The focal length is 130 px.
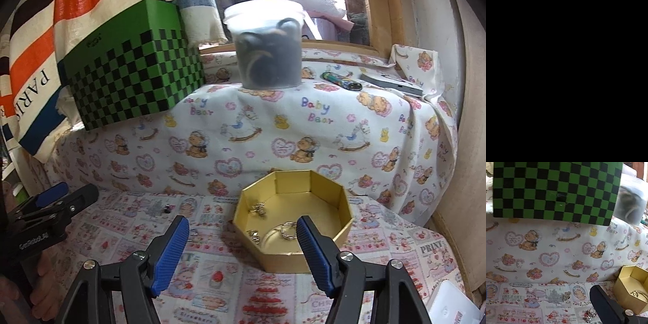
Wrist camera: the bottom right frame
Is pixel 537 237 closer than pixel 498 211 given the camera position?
No

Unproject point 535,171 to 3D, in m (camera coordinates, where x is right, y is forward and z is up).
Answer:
(-0.033, 0.129, 0.085)

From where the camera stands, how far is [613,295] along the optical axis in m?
0.262

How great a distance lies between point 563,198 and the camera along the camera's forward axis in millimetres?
156

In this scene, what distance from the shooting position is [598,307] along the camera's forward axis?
3.79 inches

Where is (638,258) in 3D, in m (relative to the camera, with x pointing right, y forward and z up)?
(0.199, 0.304, -0.038)

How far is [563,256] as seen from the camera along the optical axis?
23.1 cm

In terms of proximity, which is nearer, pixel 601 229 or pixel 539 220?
pixel 539 220

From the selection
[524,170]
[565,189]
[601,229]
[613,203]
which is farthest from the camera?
[601,229]

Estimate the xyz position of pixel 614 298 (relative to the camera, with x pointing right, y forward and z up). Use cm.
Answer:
(11.3, 25.3, -12.1)

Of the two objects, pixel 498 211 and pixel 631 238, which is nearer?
pixel 498 211

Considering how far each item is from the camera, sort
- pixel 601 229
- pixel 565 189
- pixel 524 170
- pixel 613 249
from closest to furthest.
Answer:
1. pixel 524 170
2. pixel 565 189
3. pixel 601 229
4. pixel 613 249

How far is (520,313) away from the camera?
16.9 centimetres

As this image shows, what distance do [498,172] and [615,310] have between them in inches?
6.95

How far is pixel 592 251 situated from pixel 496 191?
193 mm

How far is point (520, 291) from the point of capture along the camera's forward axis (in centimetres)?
21.2

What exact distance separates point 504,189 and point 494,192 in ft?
0.045

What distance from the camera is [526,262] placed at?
0.698 ft

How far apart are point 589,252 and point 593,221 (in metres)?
0.072

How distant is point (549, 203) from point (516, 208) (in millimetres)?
42

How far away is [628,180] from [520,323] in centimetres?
33.3

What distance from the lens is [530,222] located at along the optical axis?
180mm

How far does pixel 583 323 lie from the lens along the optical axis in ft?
0.605
